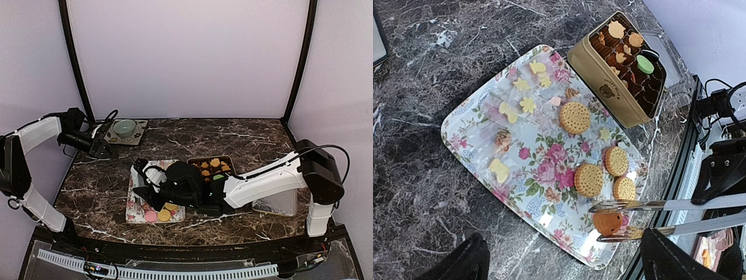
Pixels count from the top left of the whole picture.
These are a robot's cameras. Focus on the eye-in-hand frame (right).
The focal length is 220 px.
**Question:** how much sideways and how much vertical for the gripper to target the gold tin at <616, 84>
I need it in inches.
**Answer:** right 3.3 in / up 0.7 in

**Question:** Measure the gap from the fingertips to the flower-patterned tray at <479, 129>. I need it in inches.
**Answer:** 7.2 in

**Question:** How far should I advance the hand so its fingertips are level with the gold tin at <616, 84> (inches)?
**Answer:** 10.6 in

